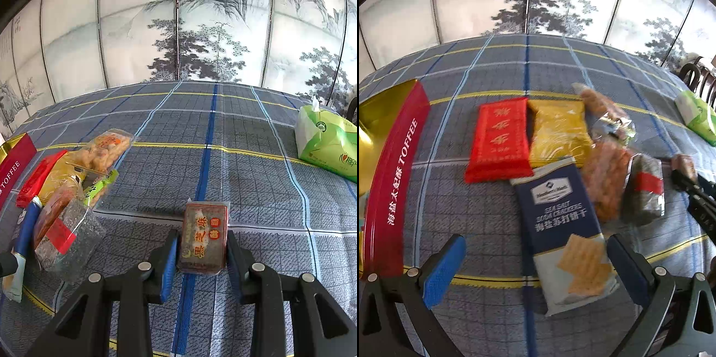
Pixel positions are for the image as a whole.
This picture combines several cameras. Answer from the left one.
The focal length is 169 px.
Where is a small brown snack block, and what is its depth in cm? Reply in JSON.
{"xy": [204, 236], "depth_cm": 10.5}
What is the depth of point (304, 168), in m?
0.188
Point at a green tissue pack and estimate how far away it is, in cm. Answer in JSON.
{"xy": [336, 148], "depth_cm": 16.0}
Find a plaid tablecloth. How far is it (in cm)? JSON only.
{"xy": [231, 137], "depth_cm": 22.3}
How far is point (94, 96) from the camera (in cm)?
39.9
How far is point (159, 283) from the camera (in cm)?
6.8
